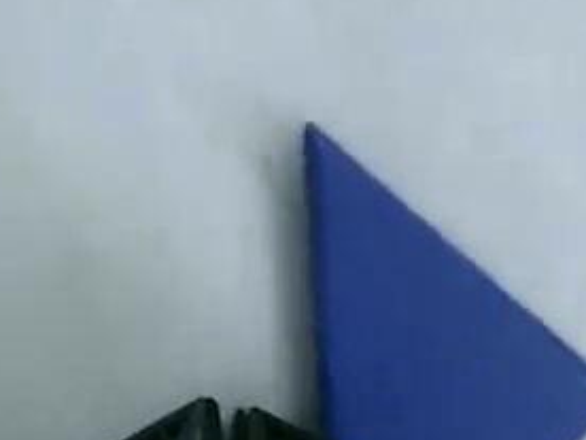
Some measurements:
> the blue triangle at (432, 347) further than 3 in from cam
yes
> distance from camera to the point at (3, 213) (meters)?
0.126 m
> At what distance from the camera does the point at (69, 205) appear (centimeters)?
12.7 cm
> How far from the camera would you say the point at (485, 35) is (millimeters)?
125 mm
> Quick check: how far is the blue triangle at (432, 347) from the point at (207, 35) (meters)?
0.050 m
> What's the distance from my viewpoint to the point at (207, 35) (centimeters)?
12.4 cm
